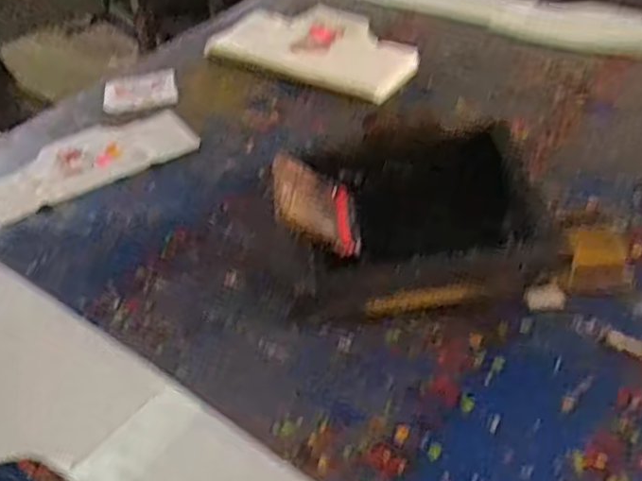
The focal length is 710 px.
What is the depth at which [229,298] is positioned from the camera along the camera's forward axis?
74.9 cm

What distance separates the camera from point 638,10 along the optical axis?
1.268 m

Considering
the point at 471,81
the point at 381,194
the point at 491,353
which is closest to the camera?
the point at 491,353

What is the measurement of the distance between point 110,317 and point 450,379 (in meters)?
0.349

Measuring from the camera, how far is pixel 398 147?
864 millimetres

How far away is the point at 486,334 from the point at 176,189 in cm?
42.2

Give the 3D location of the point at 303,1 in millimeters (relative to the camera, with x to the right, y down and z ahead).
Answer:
(-32, -447, 1323)

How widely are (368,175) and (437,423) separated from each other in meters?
0.344

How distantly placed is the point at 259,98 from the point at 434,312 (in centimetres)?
47.7

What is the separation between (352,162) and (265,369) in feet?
1.007

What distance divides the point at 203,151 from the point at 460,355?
467 mm

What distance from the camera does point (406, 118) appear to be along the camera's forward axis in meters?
0.869

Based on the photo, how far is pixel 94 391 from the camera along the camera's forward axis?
651 millimetres

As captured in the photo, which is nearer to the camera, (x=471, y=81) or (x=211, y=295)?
(x=211, y=295)

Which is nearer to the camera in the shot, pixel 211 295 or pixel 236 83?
pixel 211 295

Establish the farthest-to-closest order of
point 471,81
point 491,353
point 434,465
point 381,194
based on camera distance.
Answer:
point 471,81
point 381,194
point 491,353
point 434,465

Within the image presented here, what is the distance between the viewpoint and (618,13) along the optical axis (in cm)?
124.3

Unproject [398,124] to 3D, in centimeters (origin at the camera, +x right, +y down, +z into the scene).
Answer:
(9.4, -14.1, 86.7)

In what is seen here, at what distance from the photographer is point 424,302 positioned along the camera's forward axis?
69.2 centimetres

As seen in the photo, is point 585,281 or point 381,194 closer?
point 585,281

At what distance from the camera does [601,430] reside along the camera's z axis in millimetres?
620

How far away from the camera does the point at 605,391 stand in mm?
650

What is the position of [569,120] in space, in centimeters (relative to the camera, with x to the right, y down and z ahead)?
(33.8, -16.4, 98.9)
